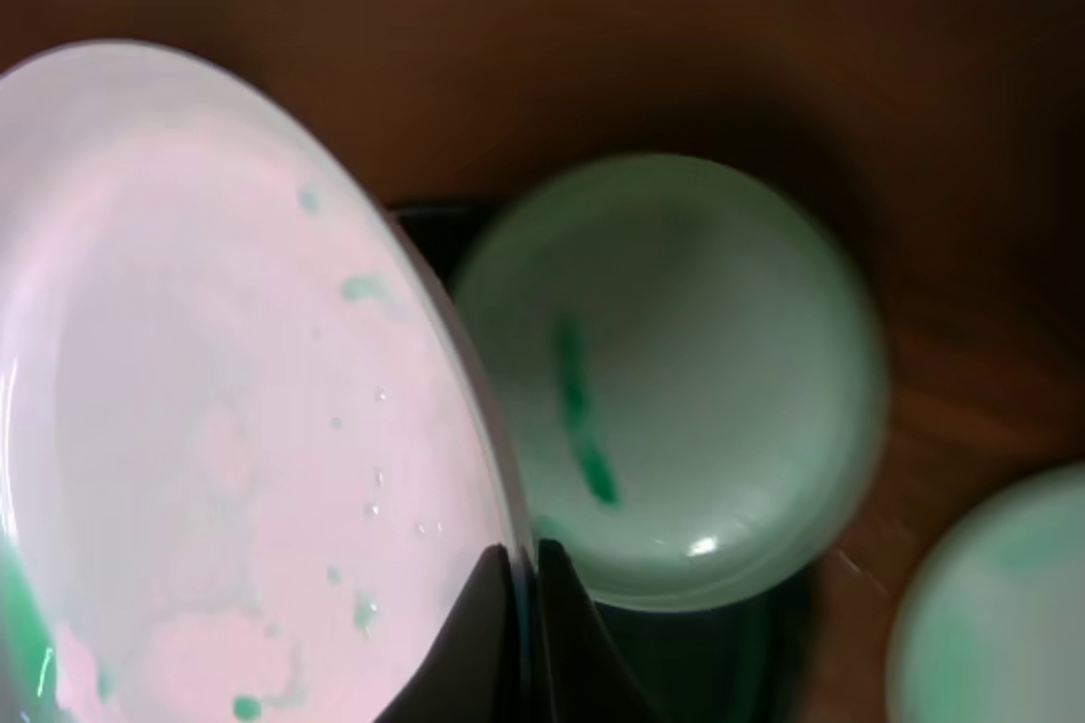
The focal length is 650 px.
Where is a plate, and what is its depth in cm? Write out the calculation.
Pixel: (664, 300)
Edge pixels: (611, 159), (762, 589)
Span in the image = √((762 − 611)² + (589 − 159)²) = 456 px
Real span ≈ 21.0 cm
Distance = focal length × real span ÷ span in the image = 650 × 21.0 ÷ 456 = 29.9 cm
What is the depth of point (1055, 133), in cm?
27.0
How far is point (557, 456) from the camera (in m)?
0.309
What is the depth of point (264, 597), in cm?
13.3
